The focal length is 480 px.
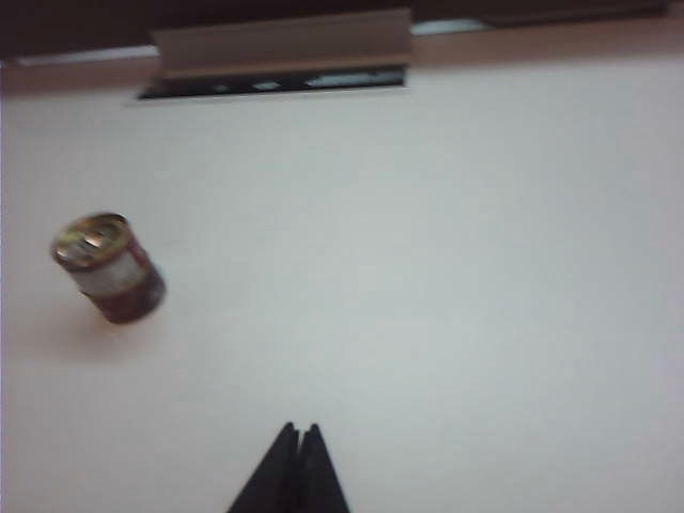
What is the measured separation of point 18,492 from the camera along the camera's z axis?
0.30 metres

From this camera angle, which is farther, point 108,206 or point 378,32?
point 378,32

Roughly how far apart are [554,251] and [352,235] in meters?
0.16

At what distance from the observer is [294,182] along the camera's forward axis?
0.48 meters

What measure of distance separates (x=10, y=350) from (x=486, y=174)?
1.401ft

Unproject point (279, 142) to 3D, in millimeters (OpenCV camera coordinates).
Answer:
(-76, -125, 542)

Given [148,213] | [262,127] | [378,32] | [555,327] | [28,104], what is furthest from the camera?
[28,104]

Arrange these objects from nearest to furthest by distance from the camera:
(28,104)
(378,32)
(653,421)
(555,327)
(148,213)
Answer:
(653,421) < (555,327) < (148,213) < (378,32) < (28,104)

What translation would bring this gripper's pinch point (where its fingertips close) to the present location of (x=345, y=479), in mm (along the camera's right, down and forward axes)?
(8, 90, 180)

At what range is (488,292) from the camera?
0.35 m

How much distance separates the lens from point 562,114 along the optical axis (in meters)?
0.49

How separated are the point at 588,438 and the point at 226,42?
65.6 centimetres

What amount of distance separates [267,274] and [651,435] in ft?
0.92

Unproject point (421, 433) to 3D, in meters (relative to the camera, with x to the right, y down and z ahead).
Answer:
(0.043, 0.106, 0.288)

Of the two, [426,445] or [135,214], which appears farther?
[135,214]

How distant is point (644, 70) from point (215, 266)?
0.50m

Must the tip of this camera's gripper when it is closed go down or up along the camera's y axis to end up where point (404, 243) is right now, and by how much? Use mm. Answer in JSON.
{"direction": "up", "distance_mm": 47}

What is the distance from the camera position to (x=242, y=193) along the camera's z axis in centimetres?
48.5

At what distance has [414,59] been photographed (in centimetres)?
63.3

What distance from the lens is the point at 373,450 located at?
0.28m

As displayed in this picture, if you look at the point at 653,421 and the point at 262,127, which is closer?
the point at 653,421

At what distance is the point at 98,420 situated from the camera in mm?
328

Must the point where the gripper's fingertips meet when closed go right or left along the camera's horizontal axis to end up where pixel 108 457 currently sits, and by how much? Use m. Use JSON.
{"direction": "left", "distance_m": 0.142}

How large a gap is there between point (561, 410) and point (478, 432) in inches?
1.99

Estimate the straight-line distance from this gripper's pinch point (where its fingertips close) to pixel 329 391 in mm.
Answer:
227

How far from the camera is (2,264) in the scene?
1.526 ft

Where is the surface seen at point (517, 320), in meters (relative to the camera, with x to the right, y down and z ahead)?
(0.116, 0.045, 0.333)
